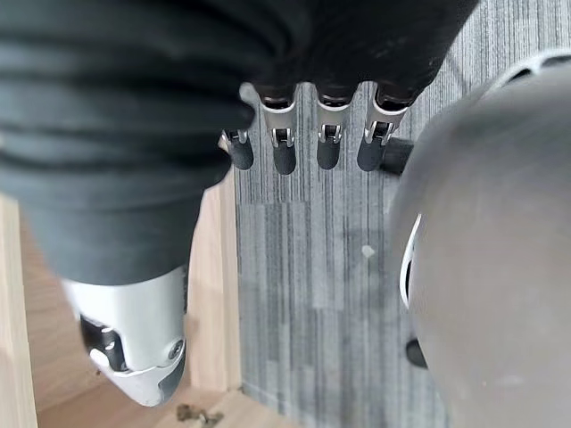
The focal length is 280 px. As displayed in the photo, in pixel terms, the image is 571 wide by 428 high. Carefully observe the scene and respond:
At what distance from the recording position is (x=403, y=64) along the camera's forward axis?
7.9 cm

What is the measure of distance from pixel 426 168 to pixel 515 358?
0.340 feet

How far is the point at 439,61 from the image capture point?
0.084 m

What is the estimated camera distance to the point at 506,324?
10.9cm

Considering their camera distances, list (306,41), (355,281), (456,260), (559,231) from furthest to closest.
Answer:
(355,281) → (456,260) → (559,231) → (306,41)

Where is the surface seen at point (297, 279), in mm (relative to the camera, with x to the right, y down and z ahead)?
(65, 130, 693)

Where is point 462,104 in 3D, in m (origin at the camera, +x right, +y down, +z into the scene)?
(0.111, -0.071, 0.164)

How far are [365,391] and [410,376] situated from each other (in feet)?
0.349

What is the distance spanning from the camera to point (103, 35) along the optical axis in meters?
0.039

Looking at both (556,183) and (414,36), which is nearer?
(414,36)

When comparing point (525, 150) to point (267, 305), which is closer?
point (525, 150)

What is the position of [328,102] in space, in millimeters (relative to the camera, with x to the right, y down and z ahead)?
(25, -54, 122)

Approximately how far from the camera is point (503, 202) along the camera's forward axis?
11.4cm

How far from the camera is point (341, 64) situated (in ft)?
0.244

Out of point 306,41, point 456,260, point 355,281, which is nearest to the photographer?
point 306,41

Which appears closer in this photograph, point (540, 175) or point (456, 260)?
point (540, 175)

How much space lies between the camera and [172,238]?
0.056m

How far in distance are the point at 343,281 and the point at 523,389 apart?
1.816ft

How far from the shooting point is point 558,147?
100mm

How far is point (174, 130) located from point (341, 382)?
2.418 feet

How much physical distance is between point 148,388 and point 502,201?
143mm

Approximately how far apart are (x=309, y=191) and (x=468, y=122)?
1.754 feet

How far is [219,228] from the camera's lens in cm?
70.5
